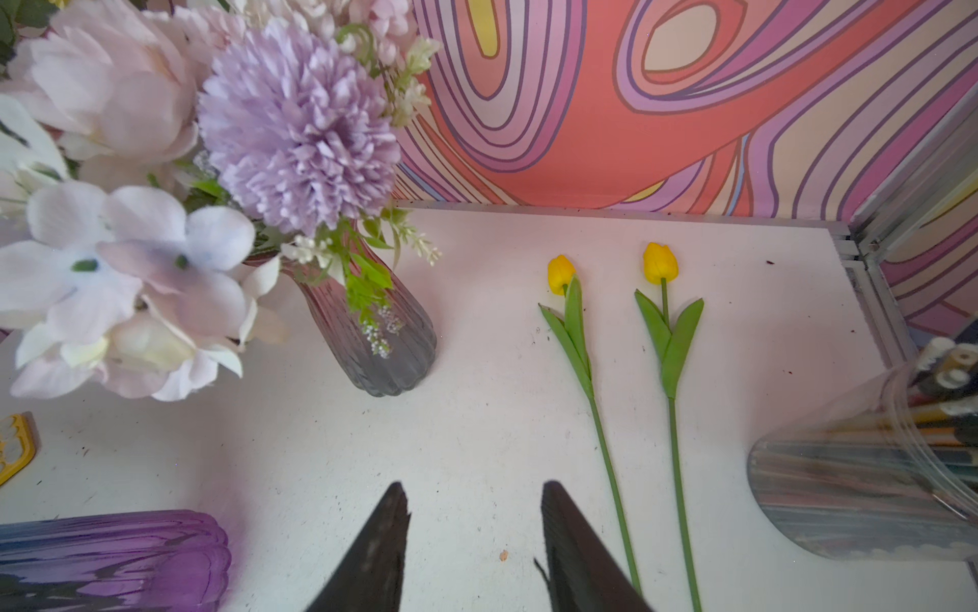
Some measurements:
Question: sideways offset the pencil cup located at (864,479) vs gripper
In centimeters, please.
Answer: right 21.6

Question: What's the left-right, up-down, front-back correction to get the jaws on the purple vase located at (147,562)? In centimeters, please.
Answer: left 24.3 / down 18.5 / forward 8.3

Question: Along the approach direction, how far is the green stem located at (674,434) past the fingertips? In centimeters, please.
Answer: 16.6

Question: What about the yellow tulip located at (558,269), within 20 centimetres of the jaw tips? (yes/no)
Answer: no

